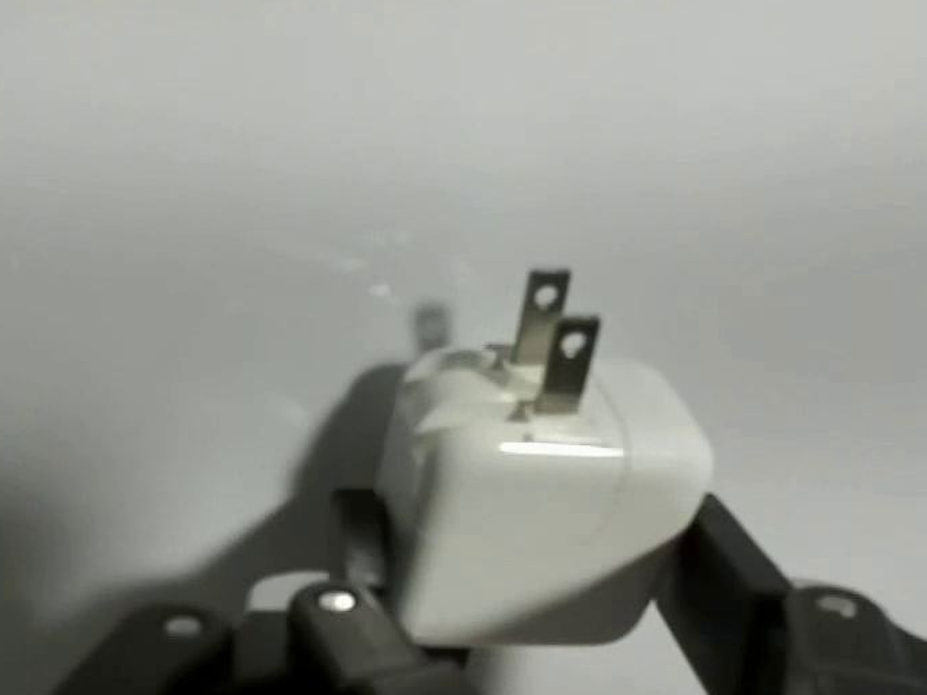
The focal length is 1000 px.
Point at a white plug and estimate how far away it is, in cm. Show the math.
Location: (555, 520)
Edge pixels: (407, 366), (636, 620)
Size in pixels = √((636 - 407)² + (620 - 366)²) = 342 px
Real size ≈ 5.3 cm
Distance = focal length · real size / size in pixels = 1000 · 5.3 / 342 = 15.5 cm
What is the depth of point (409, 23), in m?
0.149
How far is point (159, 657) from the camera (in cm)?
11.1
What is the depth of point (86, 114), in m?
0.141
